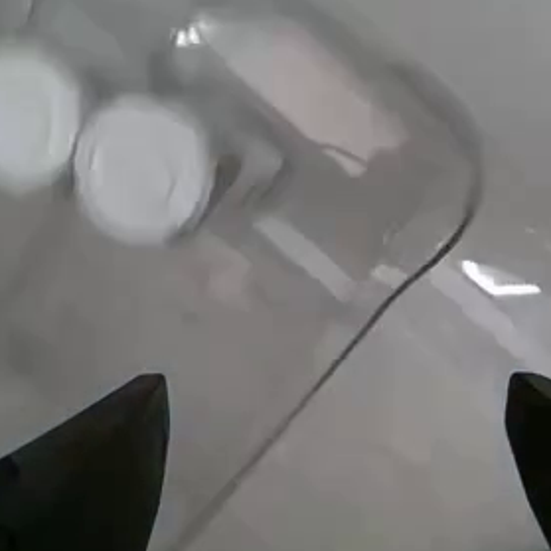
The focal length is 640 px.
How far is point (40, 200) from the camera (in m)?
0.351
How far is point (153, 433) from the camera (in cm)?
9.5
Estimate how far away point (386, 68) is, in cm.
30.2
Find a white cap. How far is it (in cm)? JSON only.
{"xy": [143, 153], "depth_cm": 20.6}
